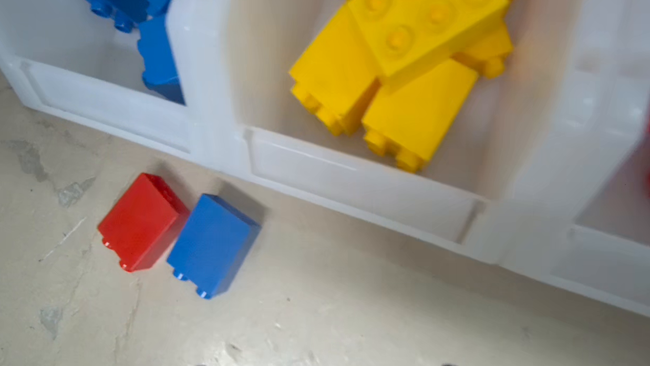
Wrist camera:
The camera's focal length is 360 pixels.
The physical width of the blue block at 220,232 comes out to 1.3 inches.
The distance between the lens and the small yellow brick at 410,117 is 5.8 inches.
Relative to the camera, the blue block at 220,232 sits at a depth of 7.0 inches.
